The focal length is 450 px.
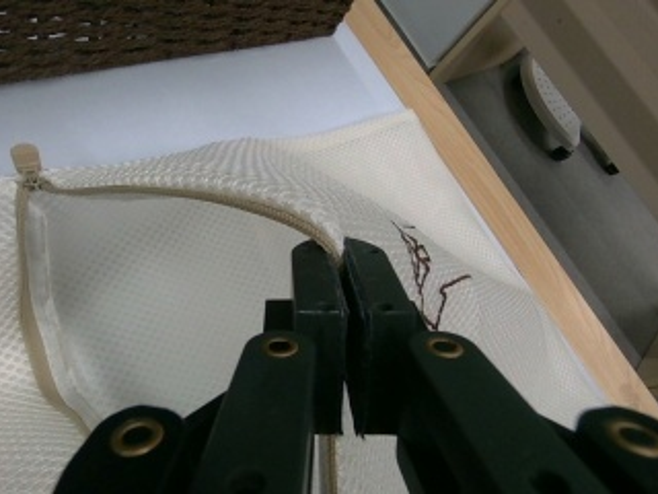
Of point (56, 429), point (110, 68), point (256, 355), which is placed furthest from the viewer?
point (110, 68)

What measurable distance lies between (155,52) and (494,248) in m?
0.288

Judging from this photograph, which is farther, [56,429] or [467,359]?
[56,429]

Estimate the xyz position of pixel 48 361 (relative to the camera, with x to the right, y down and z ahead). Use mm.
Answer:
(-124, 50, 186)

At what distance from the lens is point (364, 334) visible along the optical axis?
80 millimetres

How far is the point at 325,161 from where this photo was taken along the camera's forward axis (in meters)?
0.320

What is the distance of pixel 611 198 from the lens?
1.815 metres

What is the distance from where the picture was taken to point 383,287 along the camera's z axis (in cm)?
8.8

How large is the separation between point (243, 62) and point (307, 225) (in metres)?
0.243

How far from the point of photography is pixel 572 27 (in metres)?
1.161

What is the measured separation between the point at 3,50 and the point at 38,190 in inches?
3.00

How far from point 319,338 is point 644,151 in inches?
53.32

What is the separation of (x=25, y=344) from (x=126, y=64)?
0.176 metres

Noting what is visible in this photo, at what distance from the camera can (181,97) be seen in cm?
28.1

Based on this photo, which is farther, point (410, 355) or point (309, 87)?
point (309, 87)

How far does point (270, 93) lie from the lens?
1.050ft

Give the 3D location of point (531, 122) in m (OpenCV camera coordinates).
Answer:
(0.762, -0.471, 1.749)

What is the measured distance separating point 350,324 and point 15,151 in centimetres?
20.0

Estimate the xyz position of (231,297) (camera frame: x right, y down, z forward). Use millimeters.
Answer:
(-53, 27, 238)

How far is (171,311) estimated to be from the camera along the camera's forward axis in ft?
0.724

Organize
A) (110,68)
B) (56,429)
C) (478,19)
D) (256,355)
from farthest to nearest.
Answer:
(478,19), (110,68), (56,429), (256,355)

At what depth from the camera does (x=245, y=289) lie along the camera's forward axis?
0.243 meters
